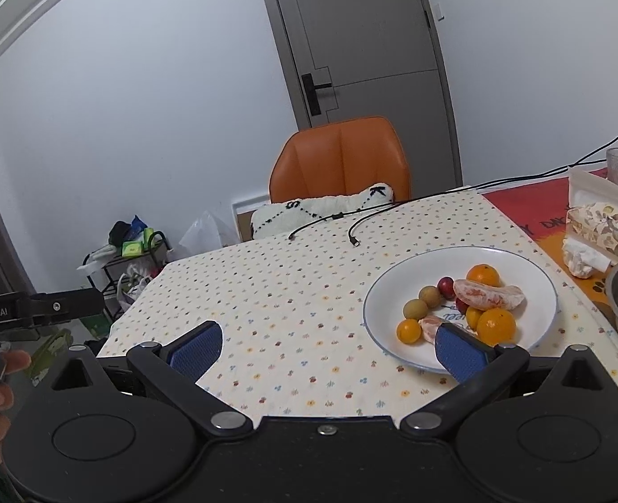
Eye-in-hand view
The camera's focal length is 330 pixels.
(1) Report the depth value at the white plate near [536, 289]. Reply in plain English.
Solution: Maybe 29.2 cm.
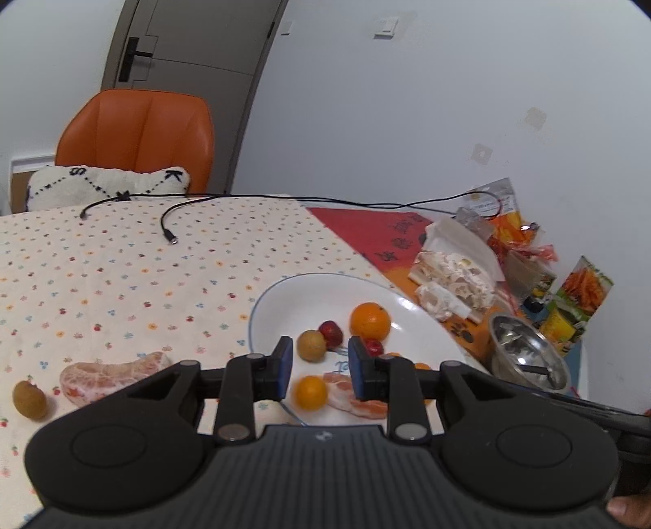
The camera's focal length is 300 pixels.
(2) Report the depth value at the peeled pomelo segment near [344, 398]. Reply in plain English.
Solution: Maybe 21.0 cm.
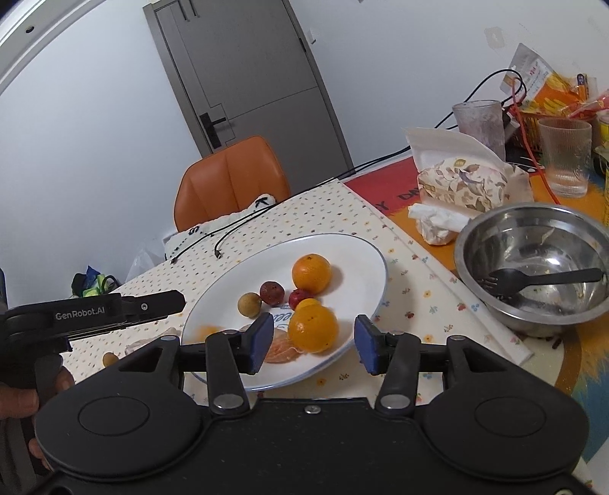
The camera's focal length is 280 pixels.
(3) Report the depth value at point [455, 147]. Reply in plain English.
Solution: Maybe 28.4 cm.
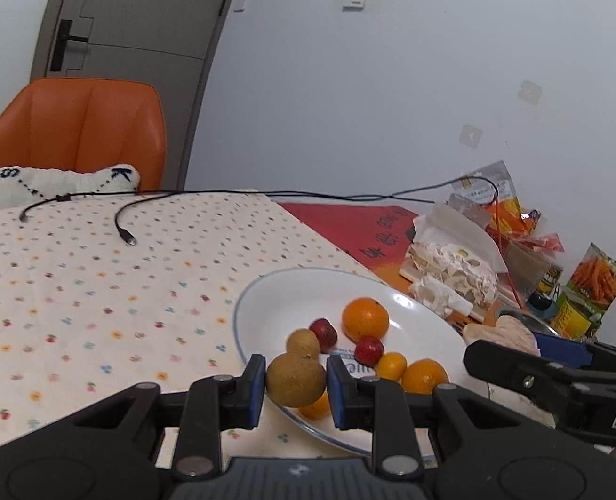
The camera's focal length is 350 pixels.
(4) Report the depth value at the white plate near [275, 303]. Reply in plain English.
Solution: Maybe 28.0 cm.
